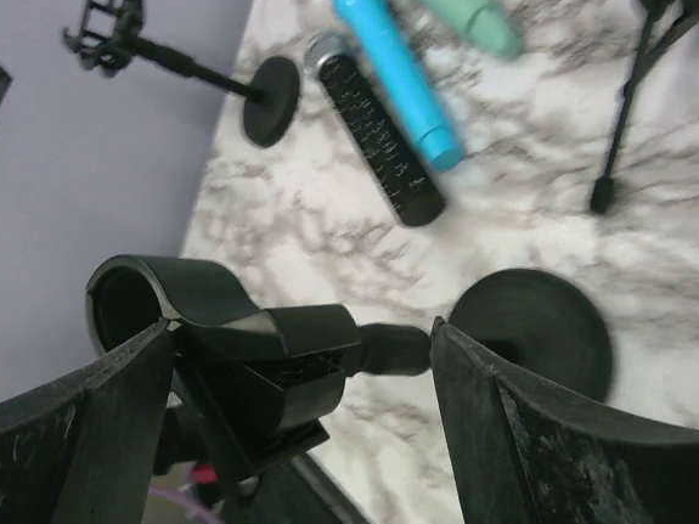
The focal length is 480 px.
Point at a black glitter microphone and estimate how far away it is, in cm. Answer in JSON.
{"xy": [401, 175], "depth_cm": 35.9}
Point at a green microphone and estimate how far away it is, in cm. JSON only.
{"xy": [458, 3], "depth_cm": 34.5}
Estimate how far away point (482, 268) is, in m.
0.338
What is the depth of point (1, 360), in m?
0.668
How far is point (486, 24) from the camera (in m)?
0.330
